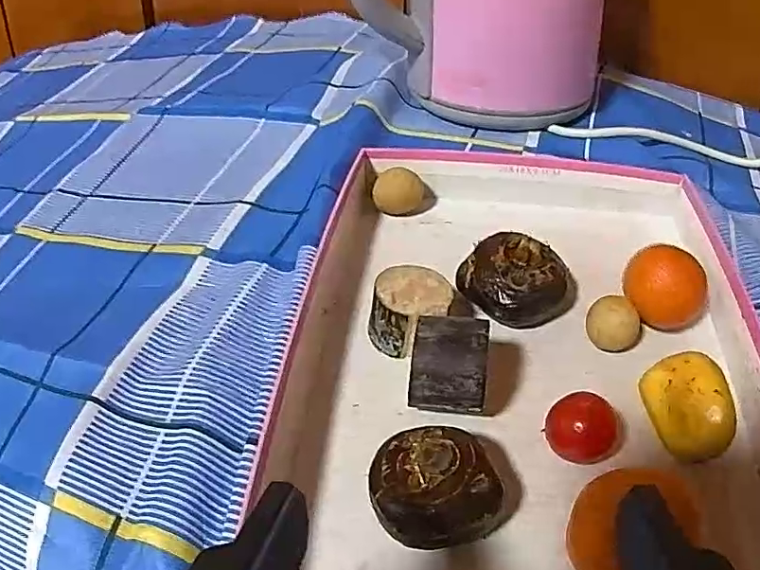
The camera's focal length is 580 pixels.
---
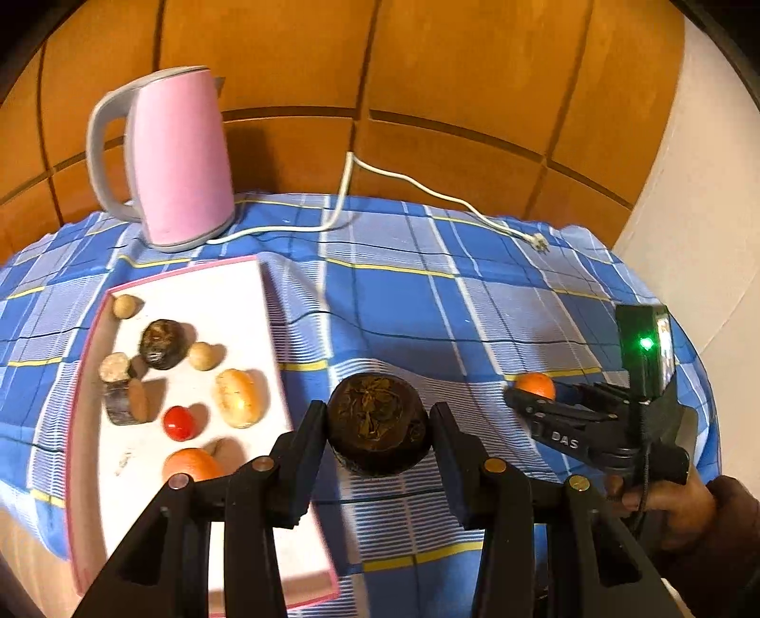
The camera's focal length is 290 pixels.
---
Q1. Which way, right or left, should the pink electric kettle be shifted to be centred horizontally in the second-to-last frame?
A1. Left

